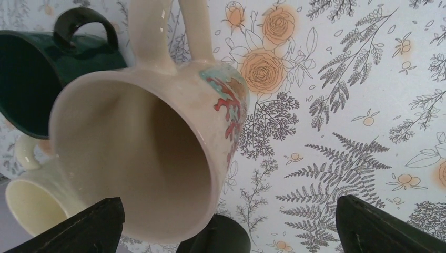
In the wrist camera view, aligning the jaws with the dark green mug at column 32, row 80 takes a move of 18.7 cm to the left and 2.0 cm up.
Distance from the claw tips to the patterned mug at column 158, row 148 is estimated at 9.8 cm.
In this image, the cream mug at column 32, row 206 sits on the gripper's left.
